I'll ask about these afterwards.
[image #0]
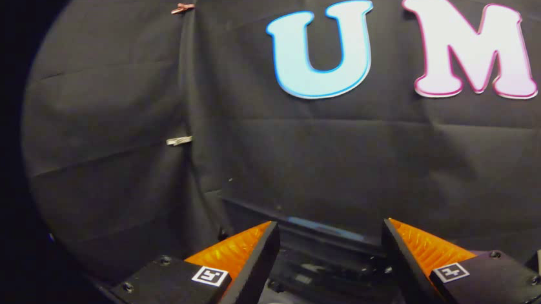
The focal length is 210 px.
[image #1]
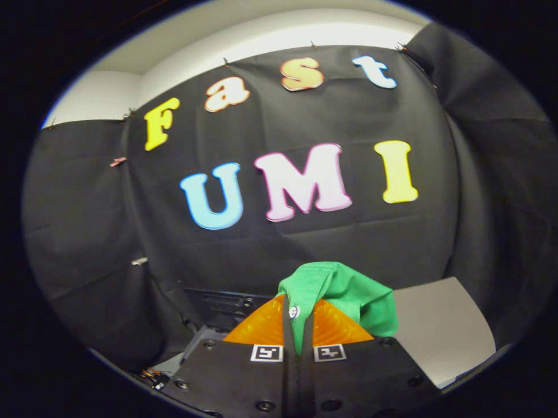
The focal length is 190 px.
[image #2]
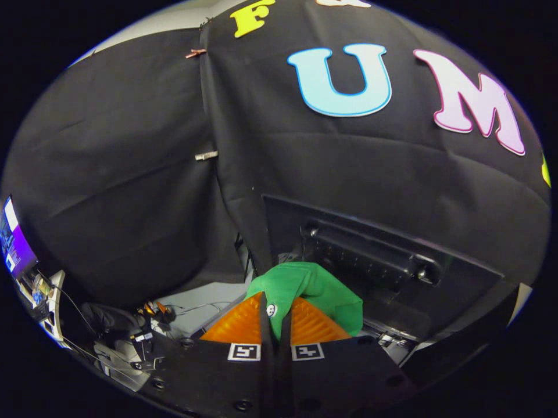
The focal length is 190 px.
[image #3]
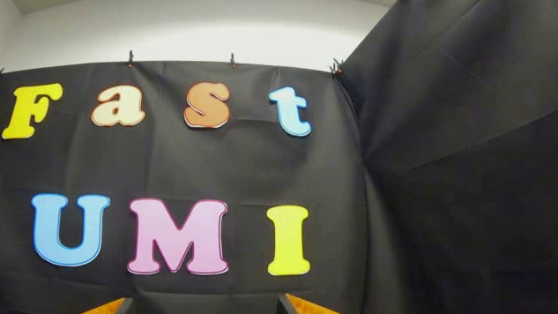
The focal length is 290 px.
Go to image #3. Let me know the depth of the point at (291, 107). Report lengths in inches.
The depth is 51.6 inches.

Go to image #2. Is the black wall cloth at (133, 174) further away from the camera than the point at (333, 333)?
Yes.

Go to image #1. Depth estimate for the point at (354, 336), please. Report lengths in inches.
I'd say 2.8 inches.

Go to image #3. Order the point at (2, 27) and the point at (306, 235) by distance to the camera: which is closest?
Looks like the point at (306, 235).

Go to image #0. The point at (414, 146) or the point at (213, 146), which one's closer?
The point at (414, 146), it seems.

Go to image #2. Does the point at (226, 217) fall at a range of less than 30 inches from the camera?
No.

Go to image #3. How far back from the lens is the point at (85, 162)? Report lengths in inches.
Its depth is about 36.4 inches.

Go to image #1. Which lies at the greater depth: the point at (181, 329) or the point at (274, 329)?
I think the point at (181, 329).

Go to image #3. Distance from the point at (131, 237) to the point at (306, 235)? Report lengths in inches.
Close to 25.1 inches.

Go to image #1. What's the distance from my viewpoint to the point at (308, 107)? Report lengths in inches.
28.1 inches or so.

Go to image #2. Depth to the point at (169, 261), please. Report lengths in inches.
Approximately 36.3 inches.

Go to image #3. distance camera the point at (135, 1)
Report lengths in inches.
The camera is 75.8 inches from the point at (135, 1).

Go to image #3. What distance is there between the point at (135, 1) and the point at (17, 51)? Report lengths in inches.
It comes to 44.3 inches.

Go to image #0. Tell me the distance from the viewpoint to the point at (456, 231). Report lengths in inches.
14.6 inches, roughly.

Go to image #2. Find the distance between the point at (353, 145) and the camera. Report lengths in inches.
About 19.8 inches.

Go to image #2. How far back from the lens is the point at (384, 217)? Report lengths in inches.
The point at (384, 217) sits about 21.0 inches away.

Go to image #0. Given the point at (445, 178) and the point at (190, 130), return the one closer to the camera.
Looks like the point at (445, 178).

